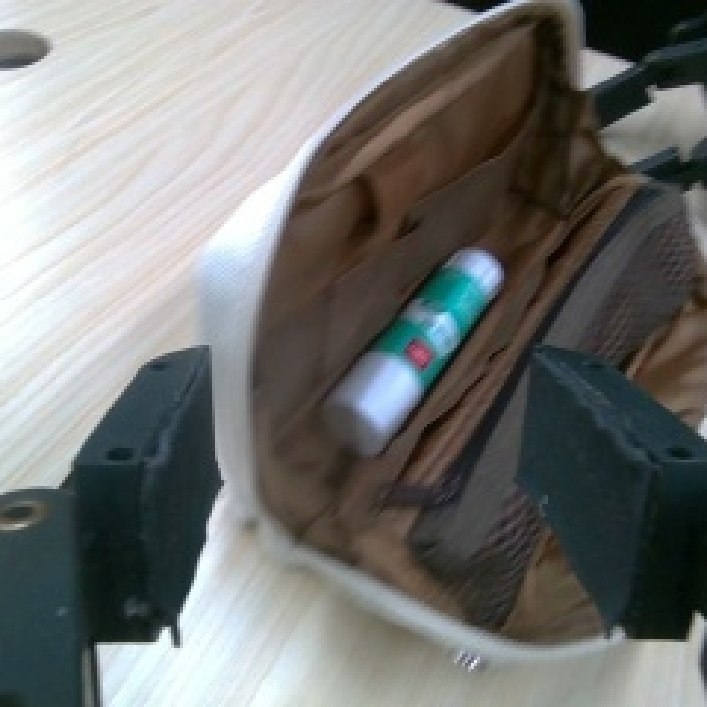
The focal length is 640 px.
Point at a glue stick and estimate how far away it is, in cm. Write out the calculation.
Pixel: (372, 402)
Edge pixels: (390, 327), (440, 368)
Size in pixels = sqrt((440 - 390)^2 + (368 - 327)^2) = 65 px
True size: about 2.3 cm
Distance from the camera = focal length * true size / size in pixels = 640 * 2.3 / 65 = 22.6 cm
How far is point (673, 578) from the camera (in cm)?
7.4
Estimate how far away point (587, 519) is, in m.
0.084
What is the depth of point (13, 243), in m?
0.279
